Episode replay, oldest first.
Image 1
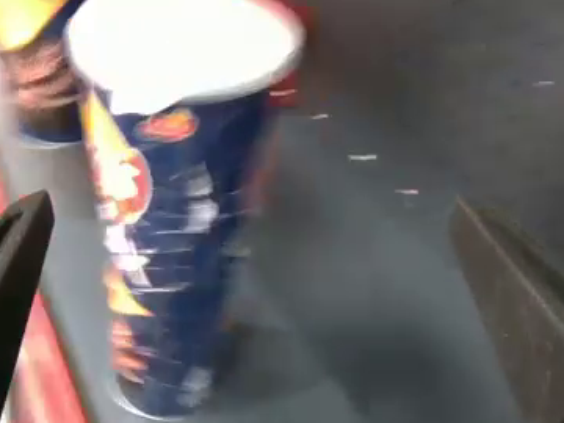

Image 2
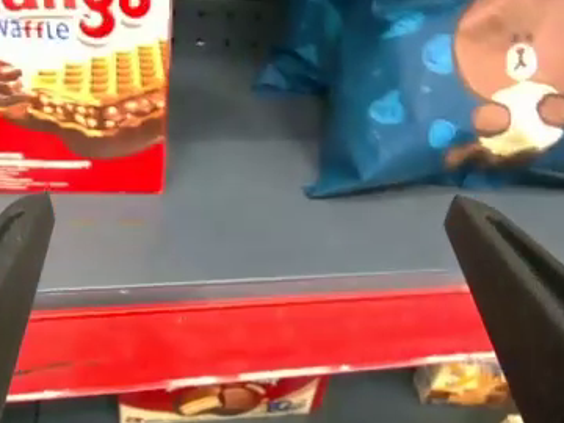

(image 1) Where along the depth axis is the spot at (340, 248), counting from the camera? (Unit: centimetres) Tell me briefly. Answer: Close to 42.3 centimeters.
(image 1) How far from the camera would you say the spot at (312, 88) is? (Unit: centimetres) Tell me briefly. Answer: About 52.3 centimeters.
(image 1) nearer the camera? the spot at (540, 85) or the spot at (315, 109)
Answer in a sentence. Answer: Pretty sure it's the spot at (540, 85).
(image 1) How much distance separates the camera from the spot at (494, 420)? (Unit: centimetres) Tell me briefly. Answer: Maybe 33.1 centimeters.
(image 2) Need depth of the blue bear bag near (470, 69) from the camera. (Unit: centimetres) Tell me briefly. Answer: Close to 27.9 centimeters.
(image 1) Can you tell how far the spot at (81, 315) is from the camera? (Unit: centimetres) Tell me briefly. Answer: Approximately 33.7 centimeters.
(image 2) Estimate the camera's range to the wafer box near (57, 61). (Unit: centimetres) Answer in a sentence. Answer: The camera is 22.2 centimeters from the wafer box near (57, 61).
